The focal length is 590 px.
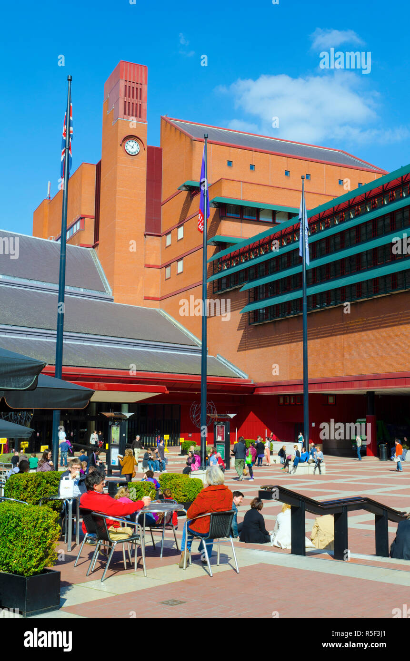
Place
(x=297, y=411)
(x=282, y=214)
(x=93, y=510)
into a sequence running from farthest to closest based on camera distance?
1. (x=282, y=214)
2. (x=297, y=411)
3. (x=93, y=510)

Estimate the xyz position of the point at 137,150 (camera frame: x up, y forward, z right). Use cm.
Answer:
(1697, 5588, -631)

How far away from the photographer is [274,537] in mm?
10289

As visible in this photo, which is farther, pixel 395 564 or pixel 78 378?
pixel 78 378

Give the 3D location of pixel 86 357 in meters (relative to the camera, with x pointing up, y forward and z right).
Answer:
(-1.79, 39.66, -7.87)

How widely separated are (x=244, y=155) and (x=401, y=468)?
35.5 m

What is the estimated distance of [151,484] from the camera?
441 inches

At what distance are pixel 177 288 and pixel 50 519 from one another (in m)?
47.6

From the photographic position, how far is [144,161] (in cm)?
5625

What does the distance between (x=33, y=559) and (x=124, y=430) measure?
19.1 m

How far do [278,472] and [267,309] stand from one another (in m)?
17.0

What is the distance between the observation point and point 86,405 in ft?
31.6

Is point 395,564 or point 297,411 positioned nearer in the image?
point 395,564

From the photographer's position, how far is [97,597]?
21.6ft

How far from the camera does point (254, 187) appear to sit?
49.0 meters

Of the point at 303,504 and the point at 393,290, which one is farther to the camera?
the point at 393,290

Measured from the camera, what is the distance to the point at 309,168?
185ft

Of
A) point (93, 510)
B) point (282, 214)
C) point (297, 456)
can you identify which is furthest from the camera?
point (282, 214)

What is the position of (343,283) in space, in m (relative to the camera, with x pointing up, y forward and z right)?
(2.80, 35.19, 8.20)

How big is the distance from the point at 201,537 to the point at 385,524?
3526 millimetres

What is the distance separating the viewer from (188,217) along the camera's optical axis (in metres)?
51.9

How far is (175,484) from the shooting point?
1159 cm

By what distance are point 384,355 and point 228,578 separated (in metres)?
28.0
